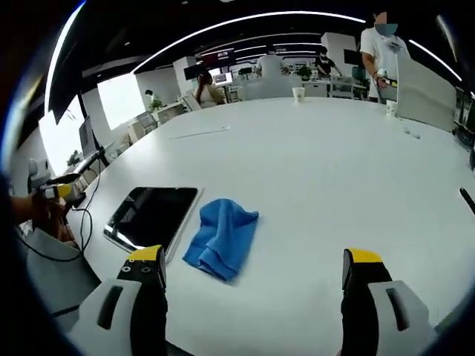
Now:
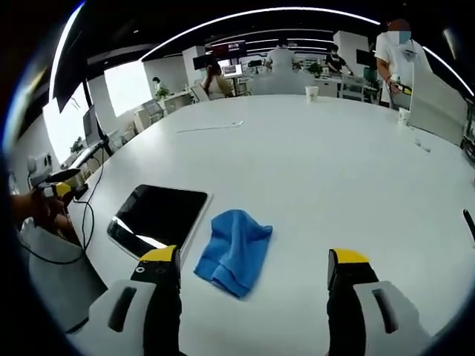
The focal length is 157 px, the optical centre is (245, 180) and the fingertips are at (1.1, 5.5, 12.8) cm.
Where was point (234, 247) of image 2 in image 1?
[221, 229]
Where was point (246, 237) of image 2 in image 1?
[232, 222]
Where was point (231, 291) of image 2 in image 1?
[217, 273]
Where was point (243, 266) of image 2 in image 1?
[228, 246]
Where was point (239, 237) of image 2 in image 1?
[225, 221]
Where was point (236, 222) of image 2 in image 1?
[223, 207]
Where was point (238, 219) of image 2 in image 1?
[225, 205]
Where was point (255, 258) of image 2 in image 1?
[242, 240]
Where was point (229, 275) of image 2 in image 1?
[215, 256]
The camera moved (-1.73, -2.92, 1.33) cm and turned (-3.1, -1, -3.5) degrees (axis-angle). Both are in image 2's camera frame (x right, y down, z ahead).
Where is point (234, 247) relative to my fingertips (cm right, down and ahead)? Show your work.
In image 1: (221, 229)
Lens distortion: small
With the camera's turn undone = (221, 229) rotated by (3.1, 1, 3.5) degrees = (221, 218)
Parallax in y = 218 − 247 = -29 px
Pixels from centre = 218 − 180 = 38 px
Depth = (focal length × move down − pixels from centre × move ahead) / parallax = (157 × (-2.92) − 38 × 1.33) / (-29) = (-458.44 − 50.54) / (-29) = -508.98 / (-29) = 17.6 cm
Right of the camera ≈ -1.3 cm
Down from the camera ≈ 8.0 cm
Offset = (right, down, depth) − fingertips = (-1.3, 8.0, 17.6) − (1.1, 5.5, 12.8) = (-2.4, 2.5, 4.8) cm
Would closing now pinch that exact spot? no
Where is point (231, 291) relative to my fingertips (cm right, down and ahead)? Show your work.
In image 1: (217, 273)
Lens distortion: too large to triangulate
Depth ≈ 14.7 cm
Right of the camera ≈ -1.7 cm
Down from the camera ≈ 12.8 cm
Offset = (right, down, depth) − fingertips = (-1.7, 12.8, 14.7) − (1.1, 5.5, 12.8) = (-2.8, 7.3, 1.9) cm
Would closing now pinch that exact spot? no
